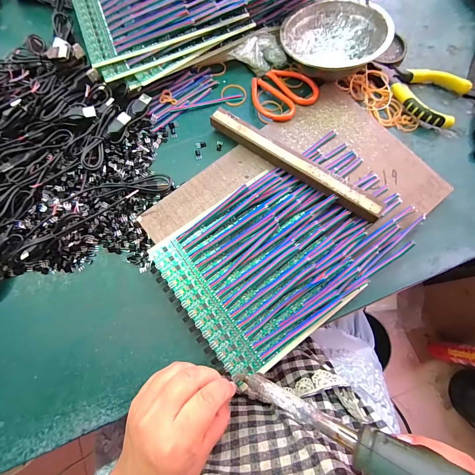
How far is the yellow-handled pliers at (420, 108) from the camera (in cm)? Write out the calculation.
Edge pixels: (373, 62), (466, 94)
True size parallel to the image plane ≈ 12.6 cm
Size in pixels = √((466 − 373)² + (94 − 62)²) = 98 px
Focal length ≈ 260 px
Distance from the camera = focal length × true size ÷ size in pixels = 260 × 12.6 ÷ 98 = 33.4 cm
